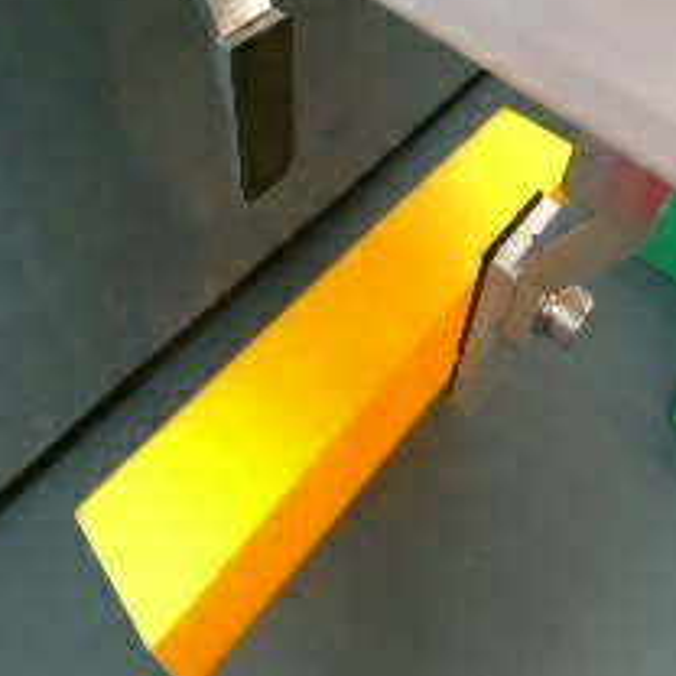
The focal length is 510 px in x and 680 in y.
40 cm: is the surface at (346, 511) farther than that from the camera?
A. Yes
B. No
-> B
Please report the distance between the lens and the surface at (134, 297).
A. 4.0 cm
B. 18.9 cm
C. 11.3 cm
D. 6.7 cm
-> B
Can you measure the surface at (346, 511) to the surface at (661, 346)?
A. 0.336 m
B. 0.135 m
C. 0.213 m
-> B
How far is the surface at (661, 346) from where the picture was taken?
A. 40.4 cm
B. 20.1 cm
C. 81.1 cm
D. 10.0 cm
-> B
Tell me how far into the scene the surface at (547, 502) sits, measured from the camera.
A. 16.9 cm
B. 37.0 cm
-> A
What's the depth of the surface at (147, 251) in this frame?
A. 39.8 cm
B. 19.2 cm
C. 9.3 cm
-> B
